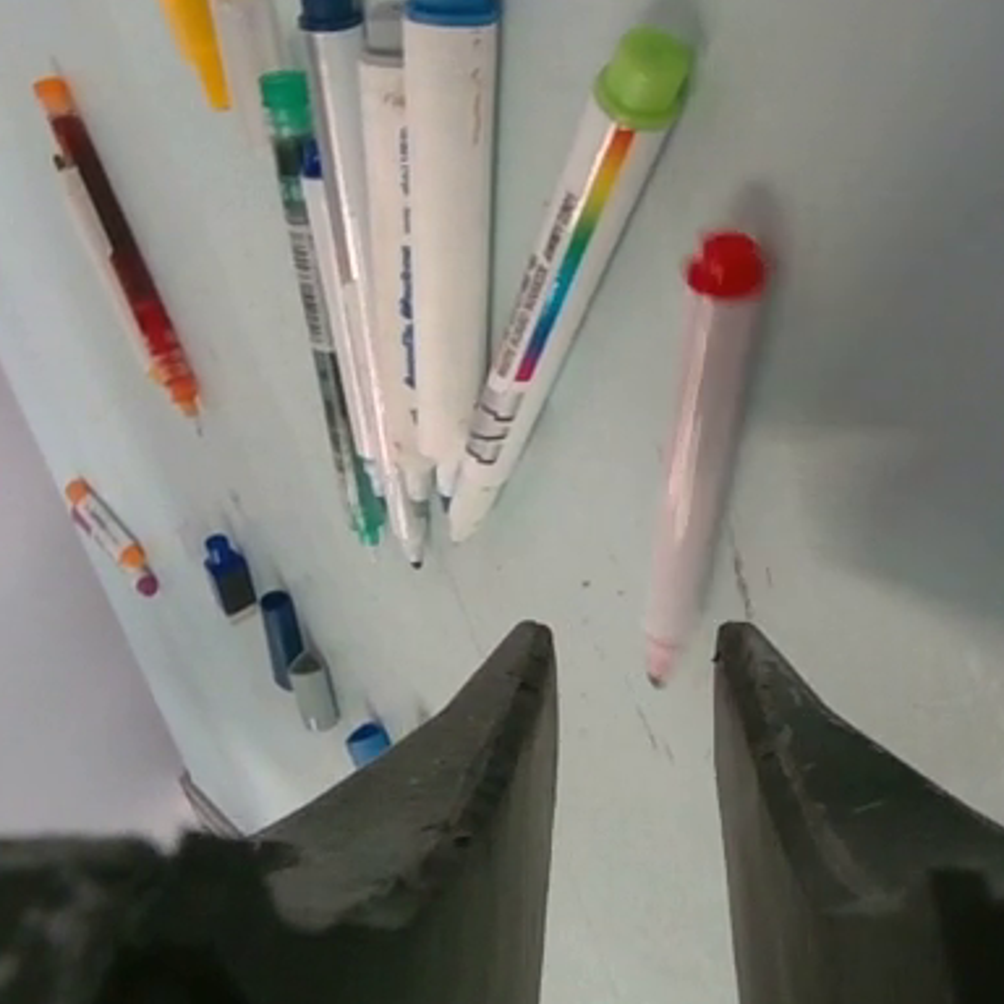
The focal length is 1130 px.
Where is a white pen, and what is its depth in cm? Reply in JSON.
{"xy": [725, 275], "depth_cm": 14.1}
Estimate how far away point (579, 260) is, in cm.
16.2
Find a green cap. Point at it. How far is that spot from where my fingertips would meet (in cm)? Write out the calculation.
Where the fingertips would meet: at (633, 641), depth ≈ 14.9 cm
Green cap: at (649, 71), depth ≈ 13.4 cm
Forward = object depth − fingertip depth = 13.4 − 14.9 = -1.5 cm
Right of the fingertips ≈ 0.2 cm
Down from the fingertips ≈ -7.0 cm
Straight-line distance = √(forward² + right² + down²) = √((-1.5)² + 0.2² + (-7.0)²) = 7.2 cm
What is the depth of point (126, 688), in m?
0.93
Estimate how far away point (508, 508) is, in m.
0.23
